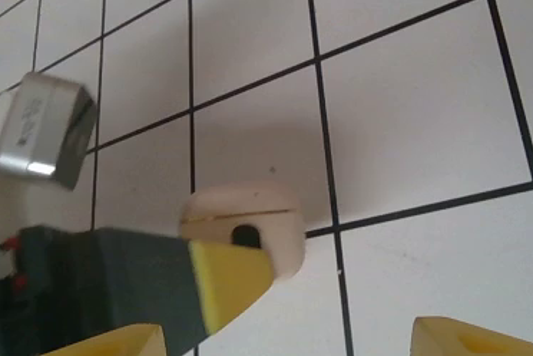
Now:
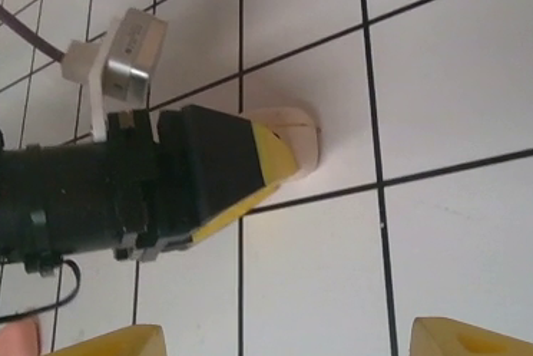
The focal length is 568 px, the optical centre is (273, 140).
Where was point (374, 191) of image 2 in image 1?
[330, 236]
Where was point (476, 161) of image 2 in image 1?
[433, 204]
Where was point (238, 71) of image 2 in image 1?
[188, 107]
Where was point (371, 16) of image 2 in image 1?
[323, 51]
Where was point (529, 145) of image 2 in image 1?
[486, 187]
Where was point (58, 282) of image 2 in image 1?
hidden
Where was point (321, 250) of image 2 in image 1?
[278, 298]
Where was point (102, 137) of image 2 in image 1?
moved
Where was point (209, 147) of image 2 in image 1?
moved
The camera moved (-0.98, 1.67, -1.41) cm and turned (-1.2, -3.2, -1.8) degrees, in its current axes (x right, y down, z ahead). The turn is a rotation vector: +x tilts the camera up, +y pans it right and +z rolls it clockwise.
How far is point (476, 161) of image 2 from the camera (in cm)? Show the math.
In image 1: (433, 204)
Lens distortion: small
With the camera's turn undone = (433, 204) rotated by (1.2, 3.2, 1.8) degrees = (465, 199)
Disparity in y = 199 - 161 = 38 px
Pixels from centre = 199 - 140 = 59 px
Depth = (focal length * move down - pixels from centre * move ahead) / disparity = (568 * 1.67 - 59 * (-1.41)) / 38 = (948.56 - (-83.19)) / 38 = 1031.75 / 38 = 27.2 cm
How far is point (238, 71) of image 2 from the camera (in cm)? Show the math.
In image 1: (188, 107)
Lens distortion: small
With the camera's turn undone = (188, 107) rotated by (1.2, 3.2, 1.8) degrees = (221, 93)
Disparity in y = 93 - 71 = 22 px
Pixels from centre = 93 - 140 = -47 px
Depth = (focal length * move down - pixels from centre * move ahead) / disparity = (568 * 1.67 - (-47) * (-1.41)) / 22 = (948.56 - 66.27) / 22 = 882.29 / 22 = 40.1 cm
